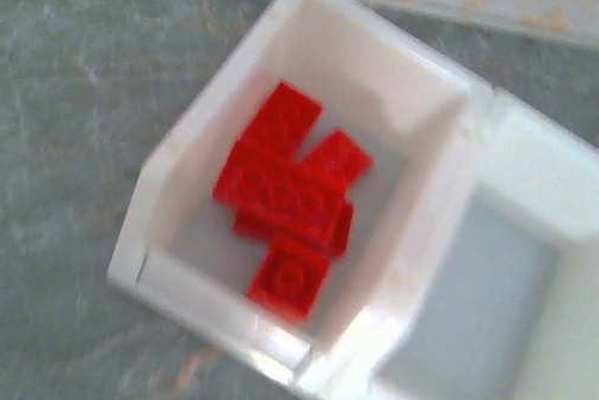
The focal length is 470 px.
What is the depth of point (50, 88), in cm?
28.1
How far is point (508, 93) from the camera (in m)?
0.35
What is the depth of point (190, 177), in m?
0.23
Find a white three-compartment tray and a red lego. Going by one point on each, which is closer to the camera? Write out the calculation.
White three-compartment tray: pixel (506, 271), depth: about 30.4 cm
Red lego: pixel (291, 274), depth: about 23.3 cm
Compare the depths: 23.3 < 30.4
Answer: red lego
